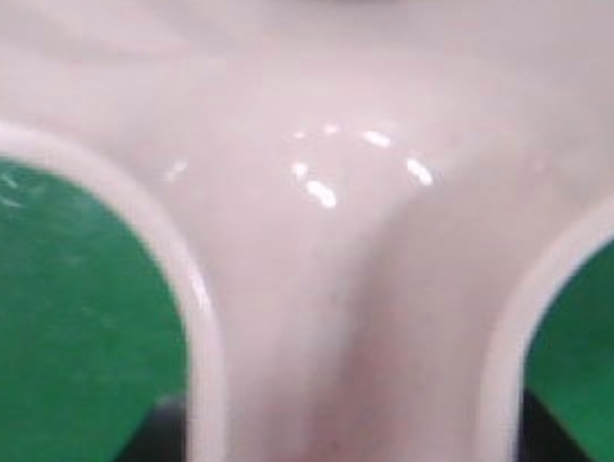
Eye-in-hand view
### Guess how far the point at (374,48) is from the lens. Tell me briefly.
Depth: 141 millimetres.

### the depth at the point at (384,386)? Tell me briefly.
It's about 104 millimetres away.

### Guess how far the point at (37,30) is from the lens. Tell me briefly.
It's roughly 122 millimetres from the lens.

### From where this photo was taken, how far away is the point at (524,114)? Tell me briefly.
The depth is 124 millimetres.

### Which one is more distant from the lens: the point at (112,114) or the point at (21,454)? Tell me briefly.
The point at (21,454) is further away.

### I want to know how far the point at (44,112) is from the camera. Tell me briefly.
About 103 millimetres.

